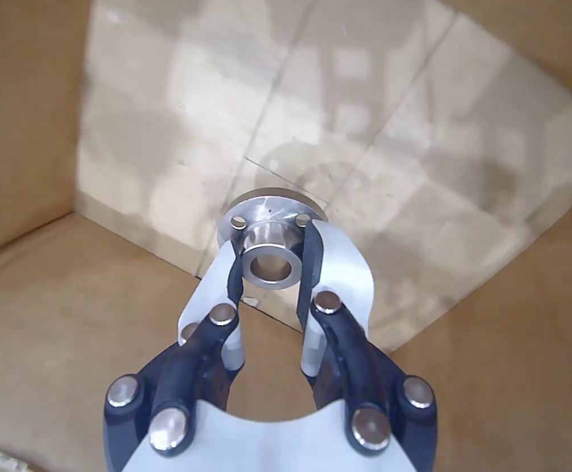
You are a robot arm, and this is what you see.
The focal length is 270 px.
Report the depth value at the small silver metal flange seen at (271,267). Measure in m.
The small silver metal flange seen at (271,267) sits about 0.134 metres away.
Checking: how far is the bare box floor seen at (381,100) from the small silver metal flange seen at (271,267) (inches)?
It comes to 4.2 inches.
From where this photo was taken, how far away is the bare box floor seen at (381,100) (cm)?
Estimated at 14.5 centimetres.
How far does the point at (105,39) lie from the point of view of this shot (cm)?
Looks like 15.6 centimetres.
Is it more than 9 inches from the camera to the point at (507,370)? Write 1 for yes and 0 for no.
0
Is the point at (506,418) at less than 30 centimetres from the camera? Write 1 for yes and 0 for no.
1
